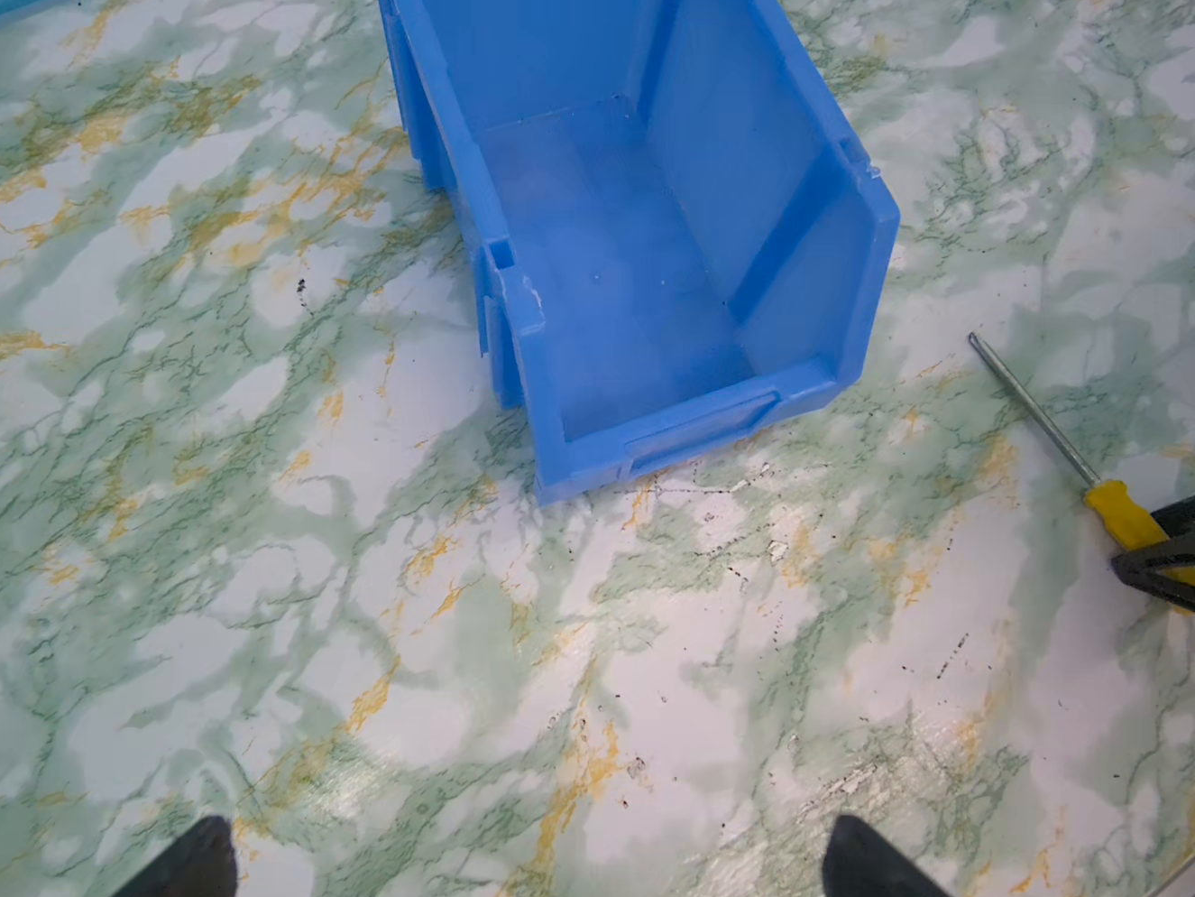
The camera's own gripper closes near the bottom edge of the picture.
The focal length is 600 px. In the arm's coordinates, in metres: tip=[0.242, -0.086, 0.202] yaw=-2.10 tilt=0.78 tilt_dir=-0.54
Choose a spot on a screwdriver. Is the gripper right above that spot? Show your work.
Screwdriver: pixel (1128, 522)
Where the gripper would land: (506, 762)
Error right in the picture ≈ 0.312 m
Error up in the picture ≈ 0.104 m
Picture right, in the arm's axes = (cos(yaw), sin(yaw)) = (cos(-2.10), sin(-2.10)) = (-0.505, -0.863)
Picture up, in the arm's axes = (-sin(yaw), cos(yaw)) = (0.863, -0.505)
Move = error right × picture right + error up × picture up = 0.312 × (-0.505, -0.863) + 0.104 × (0.863, -0.505) = (-0.068, -0.322) m
Target = tip + move = (0.242, -0.086) + (-0.068, -0.322) = (0.174, -0.408) m
Length of the move = √((-0.068)² + (-0.322)²) = 0.329 m
Lined up (within 0.02 m)? 0.329 ≥ 0.02, so no
